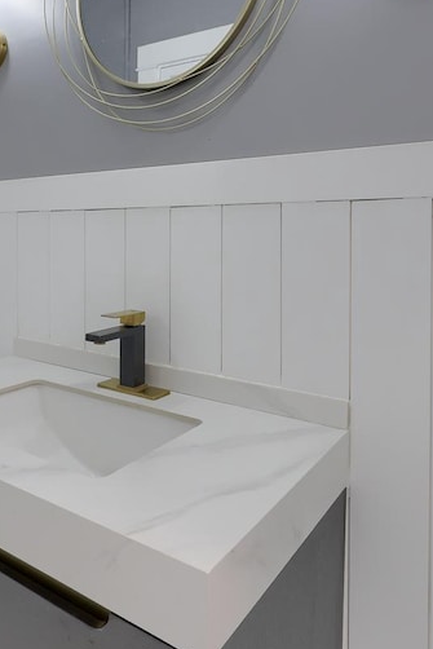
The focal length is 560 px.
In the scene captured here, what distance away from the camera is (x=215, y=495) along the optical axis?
0.74 metres

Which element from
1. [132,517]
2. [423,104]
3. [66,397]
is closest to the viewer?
[132,517]

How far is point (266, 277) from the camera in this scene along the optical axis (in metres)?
1.08

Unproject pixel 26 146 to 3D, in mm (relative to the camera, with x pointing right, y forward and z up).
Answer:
(-495, 1374, 465)

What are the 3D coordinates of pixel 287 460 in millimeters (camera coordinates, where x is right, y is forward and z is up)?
(98, 879, -192)

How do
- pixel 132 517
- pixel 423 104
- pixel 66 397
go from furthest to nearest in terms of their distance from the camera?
pixel 66 397
pixel 423 104
pixel 132 517

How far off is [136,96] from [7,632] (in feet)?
3.25

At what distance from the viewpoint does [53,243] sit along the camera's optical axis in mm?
1360

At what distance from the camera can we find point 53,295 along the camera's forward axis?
1381 millimetres

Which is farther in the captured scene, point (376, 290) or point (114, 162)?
point (114, 162)

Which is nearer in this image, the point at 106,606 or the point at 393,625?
the point at 106,606

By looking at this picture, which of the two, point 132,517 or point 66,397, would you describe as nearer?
point 132,517

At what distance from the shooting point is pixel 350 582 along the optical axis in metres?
1.09

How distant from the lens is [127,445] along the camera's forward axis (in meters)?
1.15

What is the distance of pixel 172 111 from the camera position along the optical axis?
1.14m

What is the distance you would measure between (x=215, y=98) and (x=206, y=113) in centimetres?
3

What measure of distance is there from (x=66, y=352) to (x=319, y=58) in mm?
863

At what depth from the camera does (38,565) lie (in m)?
0.73

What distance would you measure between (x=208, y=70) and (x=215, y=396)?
0.65 metres

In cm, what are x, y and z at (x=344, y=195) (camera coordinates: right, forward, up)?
(22, 99, 23)

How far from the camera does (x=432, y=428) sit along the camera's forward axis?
0.98m

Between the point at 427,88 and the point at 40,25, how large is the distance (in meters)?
0.94

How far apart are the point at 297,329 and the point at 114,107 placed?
2.08ft
